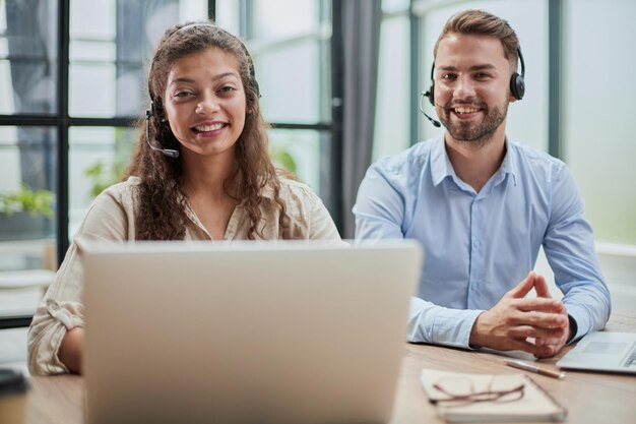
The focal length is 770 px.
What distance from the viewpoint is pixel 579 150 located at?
3.49m

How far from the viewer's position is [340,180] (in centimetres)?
454

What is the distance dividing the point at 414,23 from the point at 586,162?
1.43 metres

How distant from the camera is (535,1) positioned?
3.66 m

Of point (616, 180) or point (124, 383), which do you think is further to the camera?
point (616, 180)

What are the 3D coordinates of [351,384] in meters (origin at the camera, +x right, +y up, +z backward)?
(0.04, -0.22, -1.01)

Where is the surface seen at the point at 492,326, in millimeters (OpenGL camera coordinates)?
(364, -240, -1617)

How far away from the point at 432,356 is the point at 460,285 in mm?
667

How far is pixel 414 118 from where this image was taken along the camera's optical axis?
14.8 ft

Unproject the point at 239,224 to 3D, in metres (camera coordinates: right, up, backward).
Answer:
(-0.19, -0.03, -1.89)

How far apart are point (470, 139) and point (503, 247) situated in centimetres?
33

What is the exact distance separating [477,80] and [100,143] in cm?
221

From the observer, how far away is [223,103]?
186 centimetres

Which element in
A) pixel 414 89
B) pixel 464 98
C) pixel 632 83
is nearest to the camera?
pixel 464 98

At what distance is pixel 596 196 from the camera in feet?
11.3

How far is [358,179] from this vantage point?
4480 millimetres

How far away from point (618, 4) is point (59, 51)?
255 cm

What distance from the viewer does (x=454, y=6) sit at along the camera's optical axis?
4.13 m

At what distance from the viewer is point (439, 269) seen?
223cm

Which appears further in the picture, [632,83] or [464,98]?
[632,83]

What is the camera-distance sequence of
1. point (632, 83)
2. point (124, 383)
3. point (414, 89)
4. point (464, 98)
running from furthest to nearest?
point (414, 89) > point (632, 83) > point (464, 98) > point (124, 383)

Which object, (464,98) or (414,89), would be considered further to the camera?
(414,89)

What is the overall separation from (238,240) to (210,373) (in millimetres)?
917
